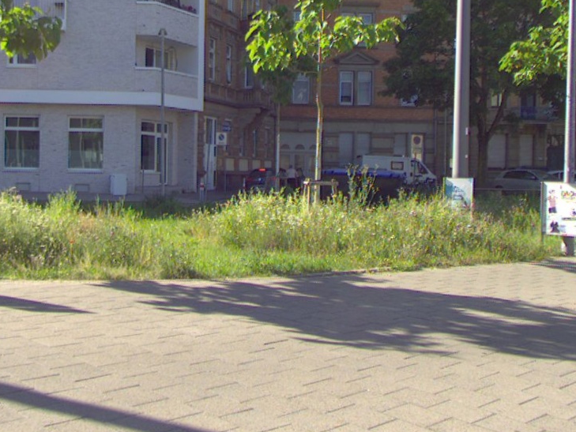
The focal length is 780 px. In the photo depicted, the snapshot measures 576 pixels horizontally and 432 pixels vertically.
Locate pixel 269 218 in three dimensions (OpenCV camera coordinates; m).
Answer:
(-0.33, 0.03, 12.76)

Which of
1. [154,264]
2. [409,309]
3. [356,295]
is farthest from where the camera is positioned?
[154,264]

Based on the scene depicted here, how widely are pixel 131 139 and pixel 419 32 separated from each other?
50.9 ft

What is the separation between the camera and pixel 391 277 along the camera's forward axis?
1003 centimetres

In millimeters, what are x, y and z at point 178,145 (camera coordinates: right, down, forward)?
(-5331, -3259, 37446)

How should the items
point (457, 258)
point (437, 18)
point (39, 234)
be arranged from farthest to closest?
point (437, 18) > point (457, 258) > point (39, 234)

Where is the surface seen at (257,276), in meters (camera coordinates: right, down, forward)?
(-0.38, 0.69, 9.36)

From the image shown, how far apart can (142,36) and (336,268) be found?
87.1ft

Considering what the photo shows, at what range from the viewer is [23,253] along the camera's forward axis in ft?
31.2

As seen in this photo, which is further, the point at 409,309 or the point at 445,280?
the point at 445,280

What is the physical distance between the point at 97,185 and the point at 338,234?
23614mm

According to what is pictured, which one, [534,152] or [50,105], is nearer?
[50,105]

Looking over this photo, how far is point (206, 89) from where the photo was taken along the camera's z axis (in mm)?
38053

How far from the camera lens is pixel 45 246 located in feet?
32.3

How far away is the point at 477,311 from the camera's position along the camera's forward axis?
817cm

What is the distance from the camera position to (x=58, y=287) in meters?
7.82

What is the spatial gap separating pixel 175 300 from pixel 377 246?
5.04 m

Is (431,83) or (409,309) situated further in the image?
(431,83)

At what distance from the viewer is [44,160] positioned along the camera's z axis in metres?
33.2

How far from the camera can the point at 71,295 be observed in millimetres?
7462

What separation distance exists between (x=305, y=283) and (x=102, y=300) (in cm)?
264

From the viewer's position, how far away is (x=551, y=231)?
48.2 feet

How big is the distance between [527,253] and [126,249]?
669 centimetres
